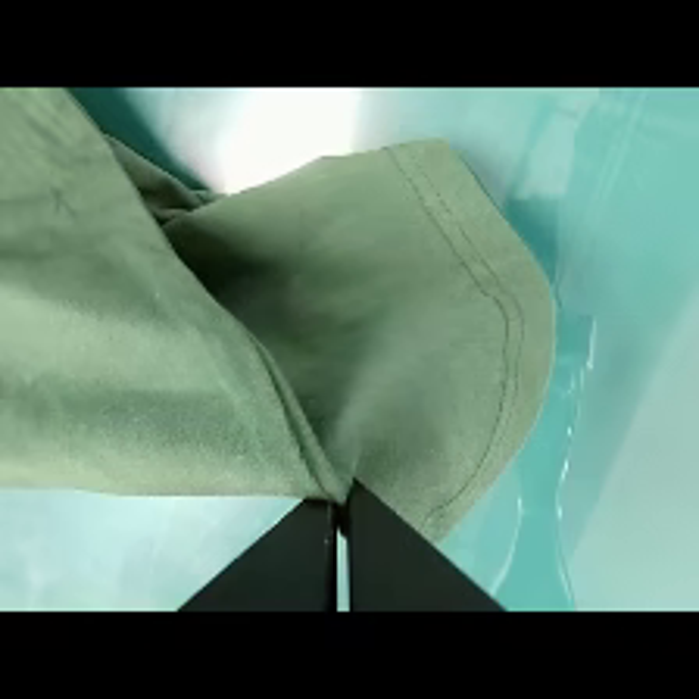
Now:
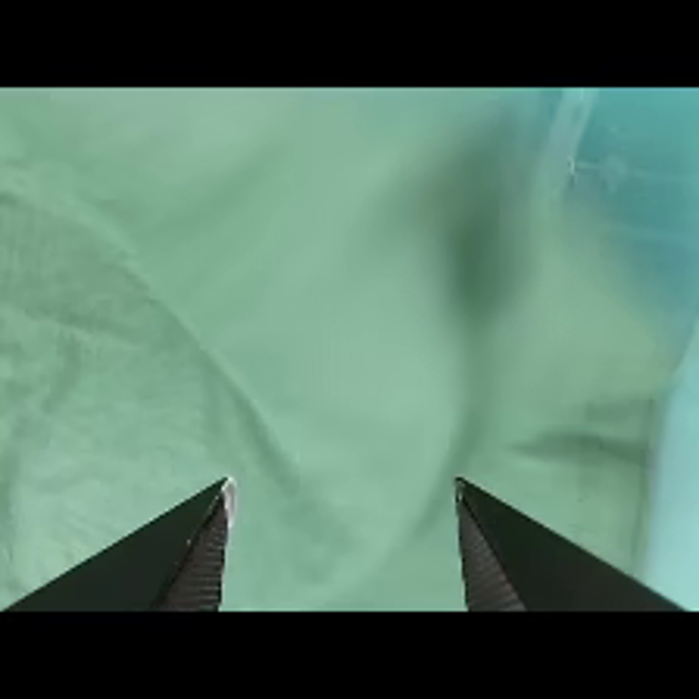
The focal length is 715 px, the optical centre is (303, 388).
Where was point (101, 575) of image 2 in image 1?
on the gripper
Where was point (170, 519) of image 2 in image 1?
on the gripper
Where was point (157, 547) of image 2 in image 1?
on the gripper
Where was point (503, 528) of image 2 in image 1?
on the gripper
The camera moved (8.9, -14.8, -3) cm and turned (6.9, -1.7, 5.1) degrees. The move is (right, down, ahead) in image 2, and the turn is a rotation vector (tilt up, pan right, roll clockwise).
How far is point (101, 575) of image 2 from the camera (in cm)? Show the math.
Match in image 1: it moves with the camera, so can't triangulate
Depth ≈ 11.7 cm
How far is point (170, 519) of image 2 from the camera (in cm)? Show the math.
Match in image 1: it moves with the camera, so can't triangulate
Depth ≈ 14.1 cm
